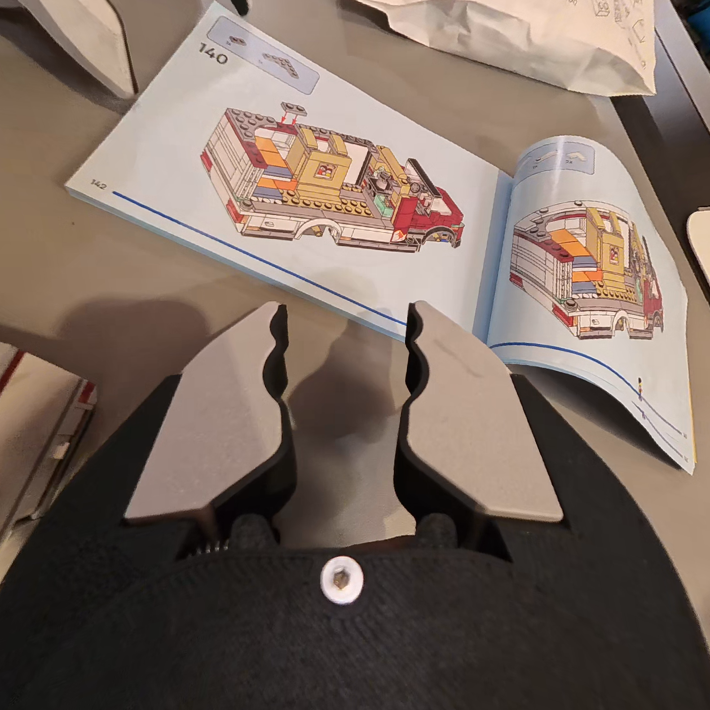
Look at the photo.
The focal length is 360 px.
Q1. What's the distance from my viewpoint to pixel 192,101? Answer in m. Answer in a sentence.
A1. It's roughly 0.153 m from the lens.

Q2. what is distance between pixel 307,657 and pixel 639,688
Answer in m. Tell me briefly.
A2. ~0.038 m

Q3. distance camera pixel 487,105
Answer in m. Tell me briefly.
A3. About 0.228 m.

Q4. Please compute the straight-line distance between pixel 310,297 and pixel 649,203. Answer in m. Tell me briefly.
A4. Just about 0.280 m.

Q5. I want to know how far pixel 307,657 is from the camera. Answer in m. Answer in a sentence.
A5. It's 0.046 m away.

